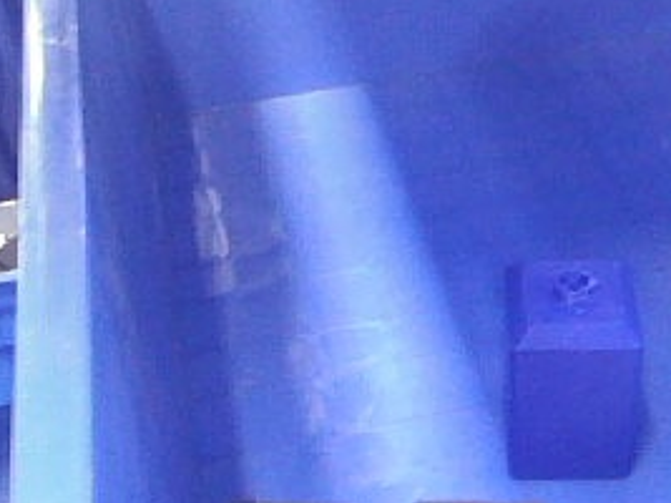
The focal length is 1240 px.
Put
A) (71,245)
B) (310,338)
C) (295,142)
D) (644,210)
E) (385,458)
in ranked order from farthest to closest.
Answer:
(295,142) → (644,210) → (310,338) → (385,458) → (71,245)

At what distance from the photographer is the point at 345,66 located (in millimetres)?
673

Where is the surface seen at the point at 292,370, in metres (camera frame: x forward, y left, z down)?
(0.520, 0.018, 0.050)

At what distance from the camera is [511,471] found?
18.04 inches

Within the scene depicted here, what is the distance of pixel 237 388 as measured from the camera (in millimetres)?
514

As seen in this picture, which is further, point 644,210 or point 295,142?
point 295,142

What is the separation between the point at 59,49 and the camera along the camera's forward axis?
41.1 cm

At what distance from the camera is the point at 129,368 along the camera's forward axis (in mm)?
359

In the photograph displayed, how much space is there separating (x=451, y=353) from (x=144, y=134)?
172mm

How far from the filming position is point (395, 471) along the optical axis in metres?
0.472

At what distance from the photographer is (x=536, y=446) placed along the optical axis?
0.446 m

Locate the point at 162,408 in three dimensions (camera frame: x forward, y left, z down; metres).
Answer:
(0.414, 0.058, 0.053)

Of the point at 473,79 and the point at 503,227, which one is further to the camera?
the point at 473,79

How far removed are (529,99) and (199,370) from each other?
0.248 meters

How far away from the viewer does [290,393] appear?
0.510m

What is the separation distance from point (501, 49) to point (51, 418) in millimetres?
457

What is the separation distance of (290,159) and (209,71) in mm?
70

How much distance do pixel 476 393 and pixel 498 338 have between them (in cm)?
3.3

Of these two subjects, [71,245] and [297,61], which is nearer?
[71,245]

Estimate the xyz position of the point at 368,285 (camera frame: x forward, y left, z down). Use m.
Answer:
(0.558, -0.015, 0.015)

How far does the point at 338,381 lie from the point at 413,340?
0.039 meters

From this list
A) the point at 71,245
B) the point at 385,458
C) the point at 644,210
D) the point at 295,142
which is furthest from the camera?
the point at 295,142

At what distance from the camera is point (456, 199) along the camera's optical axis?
1.973ft
